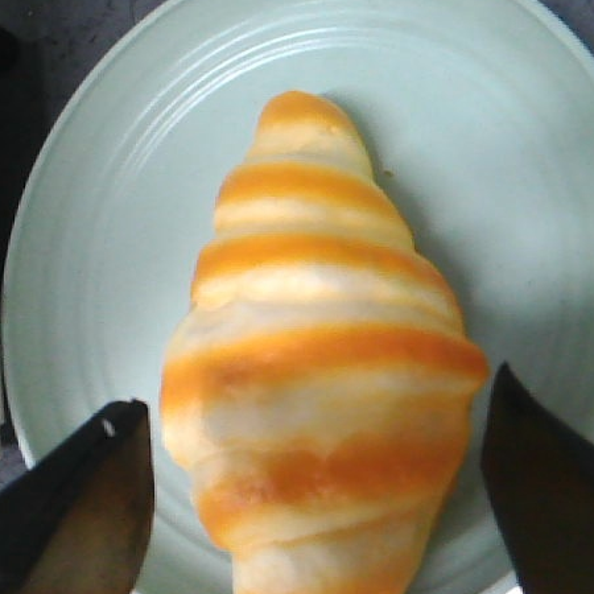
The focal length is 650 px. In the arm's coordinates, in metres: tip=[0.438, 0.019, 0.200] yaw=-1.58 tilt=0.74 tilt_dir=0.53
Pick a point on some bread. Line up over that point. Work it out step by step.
Bread: at (324, 367)
Where the gripper would land: (358, 442)
Gap right in the picture ≈ -0.005 m
Gap up in the picture ≈ 0.016 m
Picture right, in the arm's axes = (cos(yaw), sin(yaw)) = (cos(-1.58), sin(-1.58)) = (-0.009, -1.000)
Picture up, in the arm's axes = (-sin(yaw), cos(yaw)) = (1.000, -0.009)
Move = gap right · picture right + gap up · picture up = -0.005 · (-0.009, -1.000) + 0.016 · (1.000, -0.009) = (0.016, 0.005) m
Goal = tip + move = (0.438, 0.019) + (0.016, 0.005) = (0.454, 0.024) m
Length of the move = √(0.016² + 0.005²) = 0.017 m
Already lined up (within 0.02 m)? 0.017 < 0.02, so yes
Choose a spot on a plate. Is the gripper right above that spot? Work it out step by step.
Plate: at (499, 132)
Where the gripper would land: (358, 442)
Gap right in the picture ≈ 0.028 m
Gap up in the picture ≈ 0.083 m
Picture right, in the arm's axes = (cos(yaw), sin(yaw)) = (cos(-1.58), sin(-1.58)) = (-0.009, -1.000)
Picture up, in the arm's axes = (-sin(yaw), cos(yaw)) = (1.000, -0.009)
Move = gap right · picture right + gap up · picture up = 0.028 · (-0.009, -1.000) + 0.083 · (1.000, -0.009) = (0.083, -0.029) m
Goal = tip + move = (0.438, 0.019) + (0.083, -0.029) = (0.521, -0.010) m
Length of the move = √(0.083² + (-0.029)²) = 0.088 m
Lined up (within 0.02 m)? 0.088 ≥ 0.02, so no
